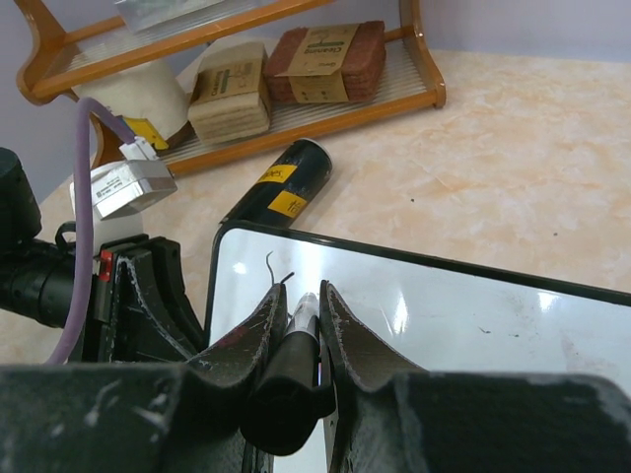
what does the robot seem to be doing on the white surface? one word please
drawing
Distance from camera to the spot at 184,140 minus distance to the whiteboard seen at 444,315: what is it?
37.2 centimeters.
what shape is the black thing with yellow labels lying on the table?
it's a cylinder.
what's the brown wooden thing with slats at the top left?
a wooden shelf rack
Which one is deeper in the image, the spot seen at 296,345 or the spot at 133,57?
The spot at 133,57.
